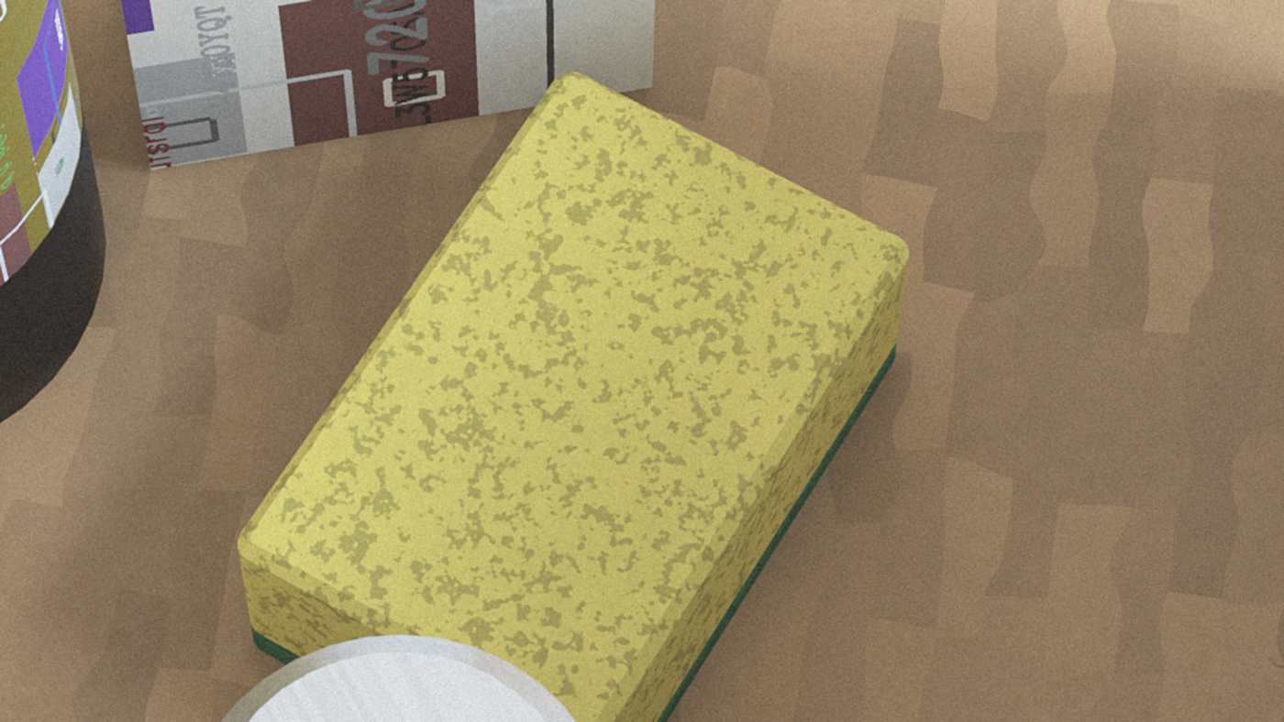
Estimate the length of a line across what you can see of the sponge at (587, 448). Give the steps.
Physical span: about 7.1 cm
Endpoints: (387, 322), (767, 561)
Span in the image = sqrt((767 - 387)^2 + (561 - 322)^2) = 449 px
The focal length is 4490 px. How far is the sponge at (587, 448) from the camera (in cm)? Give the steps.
Distance from the camera = focal length * physical span / span in the image = 4490 * 7.1 / 449 = 71.0 cm
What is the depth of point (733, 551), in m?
0.675
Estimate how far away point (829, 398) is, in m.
0.686
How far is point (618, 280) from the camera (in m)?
0.686
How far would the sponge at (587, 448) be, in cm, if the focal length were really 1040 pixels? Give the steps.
Distance from the camera = focal length * physical span / span in the image = 1040 * 7.1 / 449 = 16.4 cm
